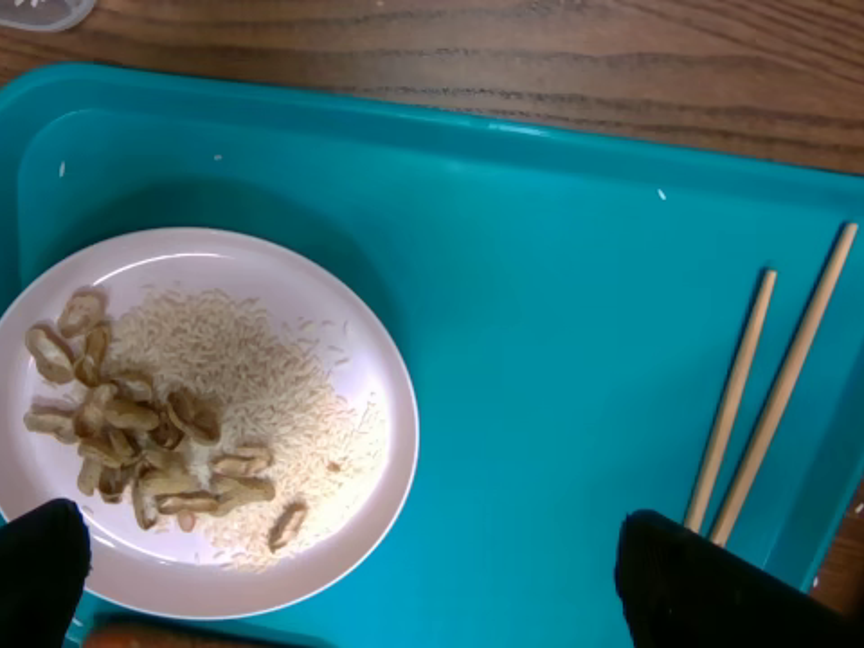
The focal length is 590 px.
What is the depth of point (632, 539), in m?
0.092
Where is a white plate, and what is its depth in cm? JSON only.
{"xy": [155, 576], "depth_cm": 27.9}
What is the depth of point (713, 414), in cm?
28.5
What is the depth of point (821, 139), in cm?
24.6
